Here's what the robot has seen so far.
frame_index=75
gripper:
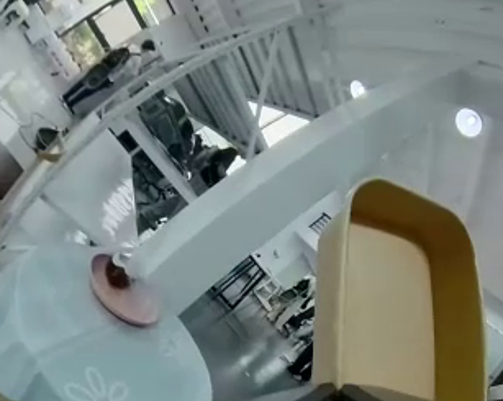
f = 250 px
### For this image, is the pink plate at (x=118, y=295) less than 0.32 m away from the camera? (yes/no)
no

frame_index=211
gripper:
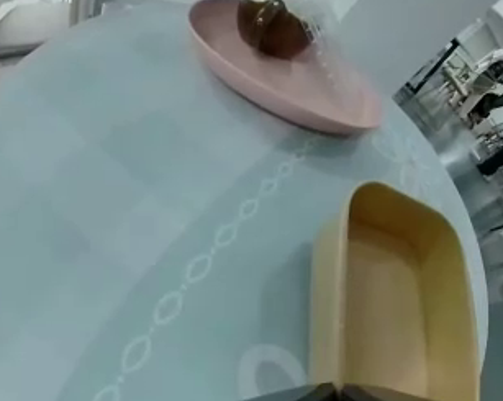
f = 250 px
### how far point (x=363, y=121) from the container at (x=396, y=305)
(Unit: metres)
Best guess: 0.23 m.

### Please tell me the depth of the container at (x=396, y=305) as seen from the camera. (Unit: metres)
Roughly 0.14 m.

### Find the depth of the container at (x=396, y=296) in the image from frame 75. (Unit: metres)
Roughly 0.14 m.

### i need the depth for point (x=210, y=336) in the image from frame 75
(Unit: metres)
Its depth is about 2.41 m.

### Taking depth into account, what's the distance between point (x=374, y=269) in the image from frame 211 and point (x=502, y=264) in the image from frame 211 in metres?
About 2.26 m, straight-line.

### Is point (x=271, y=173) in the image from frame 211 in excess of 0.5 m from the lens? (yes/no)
no

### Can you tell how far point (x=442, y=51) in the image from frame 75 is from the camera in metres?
1.43 m.

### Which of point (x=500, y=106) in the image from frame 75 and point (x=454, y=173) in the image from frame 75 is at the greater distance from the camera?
Point (x=454, y=173) in the image from frame 75, by depth.

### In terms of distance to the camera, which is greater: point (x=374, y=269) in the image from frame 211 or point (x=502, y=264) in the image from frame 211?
Point (x=502, y=264) in the image from frame 211, it's more distant.

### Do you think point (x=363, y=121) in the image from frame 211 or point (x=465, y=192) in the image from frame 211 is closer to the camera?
That would be point (x=363, y=121) in the image from frame 211.

